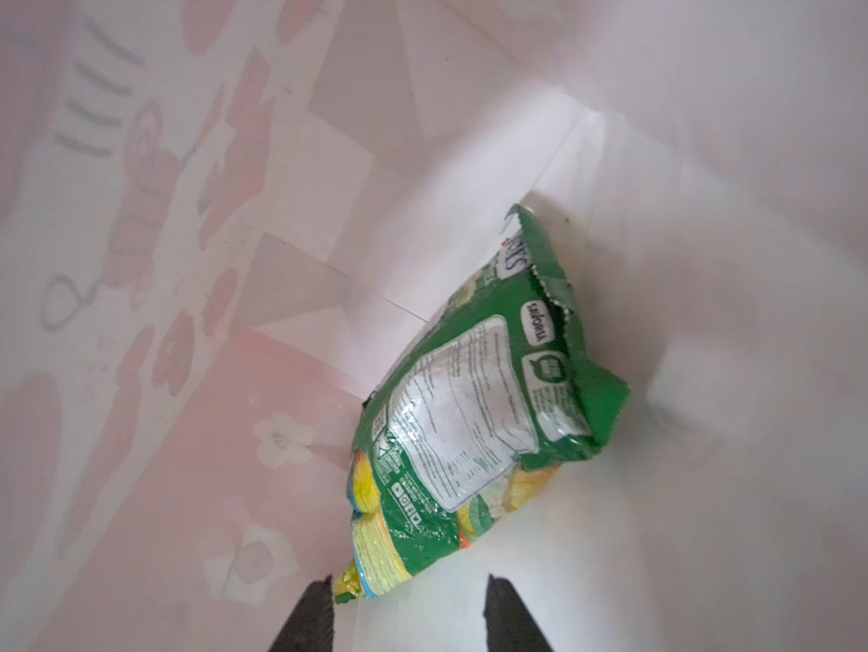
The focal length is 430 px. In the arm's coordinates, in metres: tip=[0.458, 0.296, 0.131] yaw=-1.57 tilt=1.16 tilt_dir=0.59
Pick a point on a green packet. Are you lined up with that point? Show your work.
Green packet: pixel (496, 403)
Where the gripper would land, going straight down: (640, 581)
Offset right in the picture ≈ -0.023 m
Offset up in the picture ≈ 0.061 m
Picture right, in the arm's axes = (cos(yaw), sin(yaw)) = (cos(-1.57), sin(-1.57)) = (0.001, -1.000)
Picture up, in the arm's axes = (-sin(yaw), cos(yaw)) = (1.000, 0.001)
Move = offset right × picture right + offset up × picture up = -0.023 × (0.001, -1.000) + 0.061 × (1.000, 0.001) = (0.061, 0.023) m
Target = tip + move = (0.458, 0.296) + (0.061, 0.023) = (0.519, 0.319) m
Length of the move = √(0.061² + 0.023²) = 0.065 m
Lined up (within 0.02 m)? 0.065 ≥ 0.02, so no
